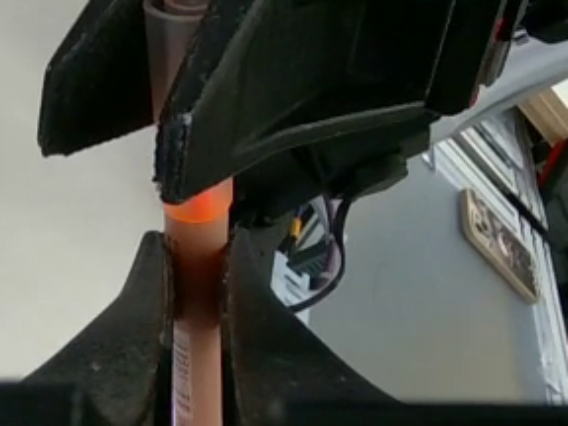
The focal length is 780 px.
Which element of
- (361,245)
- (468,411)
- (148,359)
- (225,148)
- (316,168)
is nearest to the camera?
(468,411)

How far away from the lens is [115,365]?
8.5 cm

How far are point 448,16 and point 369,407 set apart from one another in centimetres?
12.3

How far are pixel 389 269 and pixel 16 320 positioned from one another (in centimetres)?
38.8

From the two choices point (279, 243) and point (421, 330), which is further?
point (421, 330)

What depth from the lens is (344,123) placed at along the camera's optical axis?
141mm

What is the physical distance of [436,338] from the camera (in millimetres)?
702

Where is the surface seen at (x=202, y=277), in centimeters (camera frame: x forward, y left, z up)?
(11.8, 1.3, -1.0)

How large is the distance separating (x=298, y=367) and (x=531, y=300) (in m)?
0.878

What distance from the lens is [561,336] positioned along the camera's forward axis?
0.959m

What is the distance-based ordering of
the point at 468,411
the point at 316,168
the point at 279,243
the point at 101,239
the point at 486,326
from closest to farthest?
the point at 468,411, the point at 101,239, the point at 316,168, the point at 279,243, the point at 486,326

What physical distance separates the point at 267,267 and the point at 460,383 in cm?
25.6

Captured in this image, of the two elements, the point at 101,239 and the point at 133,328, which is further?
the point at 101,239

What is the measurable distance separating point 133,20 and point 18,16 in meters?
0.379

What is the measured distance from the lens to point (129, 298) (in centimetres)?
10.7

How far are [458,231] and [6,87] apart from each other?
551 mm

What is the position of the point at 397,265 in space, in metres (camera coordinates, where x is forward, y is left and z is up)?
(0.701, -0.098, -0.045)

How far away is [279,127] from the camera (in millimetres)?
127

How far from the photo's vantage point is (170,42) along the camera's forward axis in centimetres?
10.0

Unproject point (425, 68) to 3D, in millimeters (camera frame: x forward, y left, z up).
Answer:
(153, -27, 28)

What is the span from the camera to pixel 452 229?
831mm

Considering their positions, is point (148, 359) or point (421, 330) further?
point (421, 330)

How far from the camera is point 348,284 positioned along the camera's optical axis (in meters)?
0.620
